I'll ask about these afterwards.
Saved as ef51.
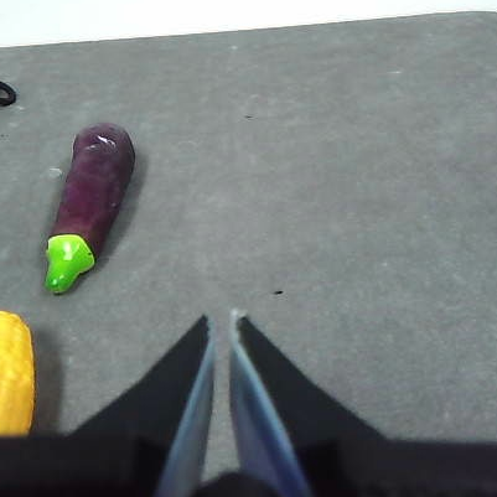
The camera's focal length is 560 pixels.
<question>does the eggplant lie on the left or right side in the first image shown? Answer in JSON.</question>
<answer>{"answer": "left"}</answer>
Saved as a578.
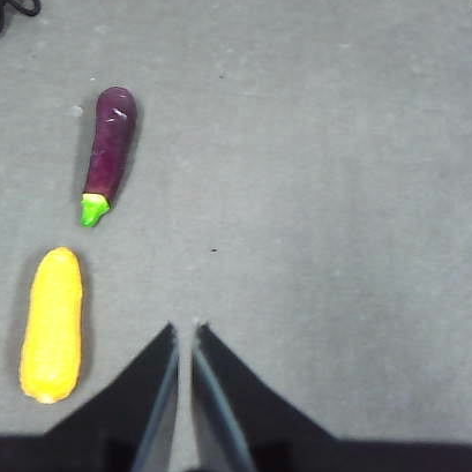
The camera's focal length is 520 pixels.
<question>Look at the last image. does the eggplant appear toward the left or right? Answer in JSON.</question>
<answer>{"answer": "left"}</answer>
